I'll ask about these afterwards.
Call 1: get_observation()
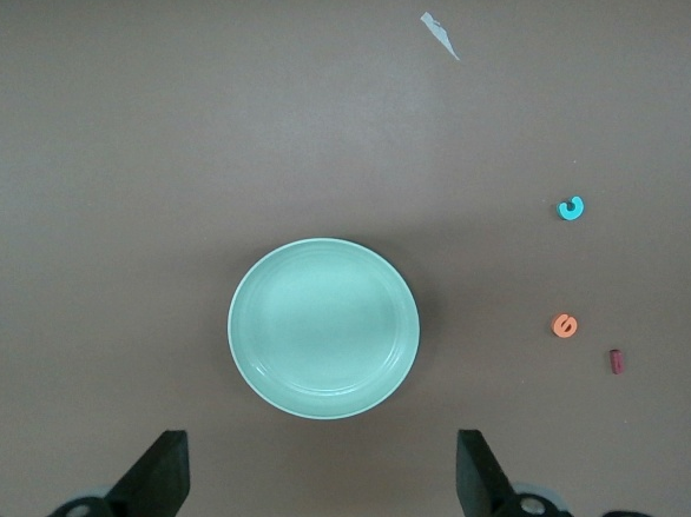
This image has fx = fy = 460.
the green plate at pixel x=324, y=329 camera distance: 49.2 centimeters
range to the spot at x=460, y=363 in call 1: 50.2 centimeters
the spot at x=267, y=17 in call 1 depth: 44.2 centimeters
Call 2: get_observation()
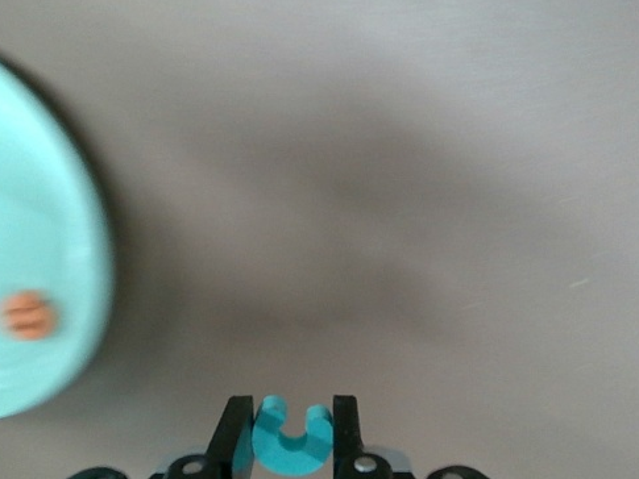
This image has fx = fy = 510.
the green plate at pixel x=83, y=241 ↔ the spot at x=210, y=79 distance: 9.3 centimeters
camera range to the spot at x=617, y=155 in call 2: 21.2 centimeters
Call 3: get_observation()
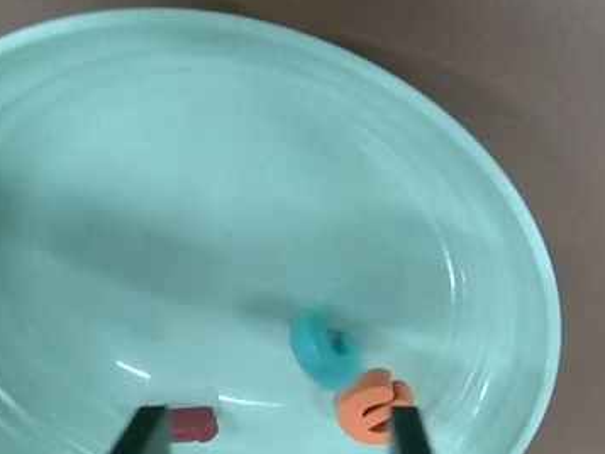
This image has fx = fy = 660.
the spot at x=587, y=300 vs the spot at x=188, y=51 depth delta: 4.4 centimeters
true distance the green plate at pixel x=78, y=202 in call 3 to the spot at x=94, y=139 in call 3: 2.2 centimeters
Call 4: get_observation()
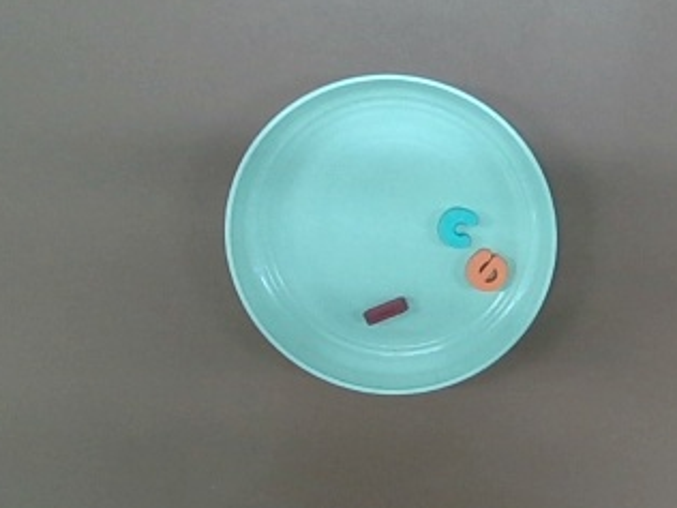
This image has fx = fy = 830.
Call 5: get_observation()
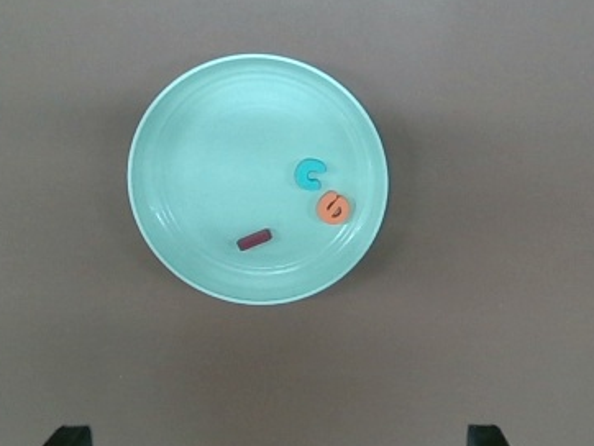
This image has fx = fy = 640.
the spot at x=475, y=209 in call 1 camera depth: 47.2 centimeters
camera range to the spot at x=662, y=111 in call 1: 45.3 centimeters
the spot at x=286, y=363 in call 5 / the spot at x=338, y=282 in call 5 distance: 8.8 centimeters
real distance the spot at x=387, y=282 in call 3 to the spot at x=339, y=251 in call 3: 1.7 centimeters
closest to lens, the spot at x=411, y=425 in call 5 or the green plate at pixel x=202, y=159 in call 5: the green plate at pixel x=202, y=159 in call 5
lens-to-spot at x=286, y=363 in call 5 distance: 56.1 centimeters
